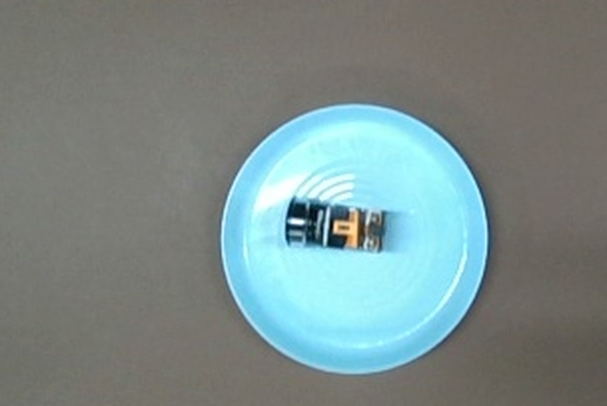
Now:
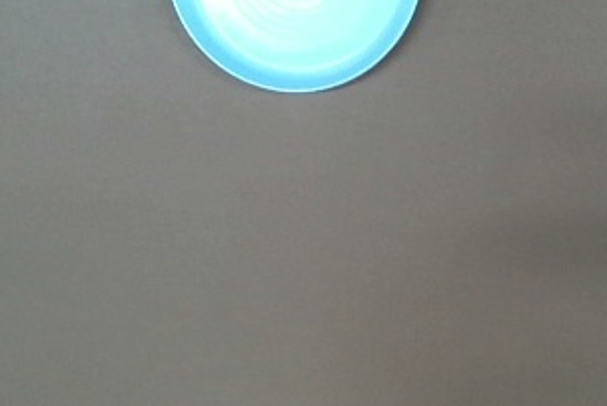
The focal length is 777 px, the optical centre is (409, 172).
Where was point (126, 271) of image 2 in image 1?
out of view
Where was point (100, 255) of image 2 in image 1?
out of view
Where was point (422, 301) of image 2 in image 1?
out of view
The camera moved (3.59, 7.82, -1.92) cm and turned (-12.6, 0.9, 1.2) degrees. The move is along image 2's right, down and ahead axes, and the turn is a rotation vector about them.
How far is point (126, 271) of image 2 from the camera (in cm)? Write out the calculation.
In image 1: out of view, so can't triangulate
Estimated depth ≈ 61.1 cm
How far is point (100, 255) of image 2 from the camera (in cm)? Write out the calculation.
In image 1: out of view, so can't triangulate
Estimated depth ≈ 60.9 cm
